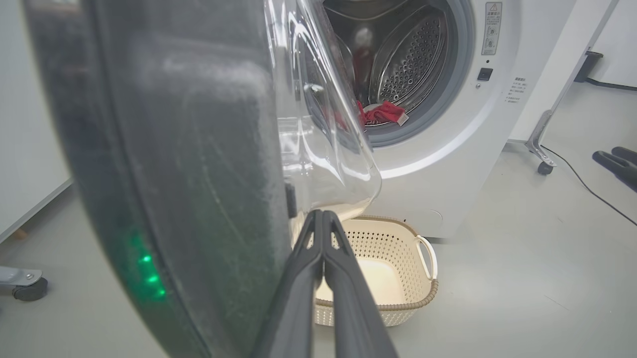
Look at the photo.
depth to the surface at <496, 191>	88.8cm.
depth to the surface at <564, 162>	108.6cm.
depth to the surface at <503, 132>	46.8cm.
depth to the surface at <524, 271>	62.3cm.
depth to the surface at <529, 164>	105.1cm.
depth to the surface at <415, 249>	52.0cm.
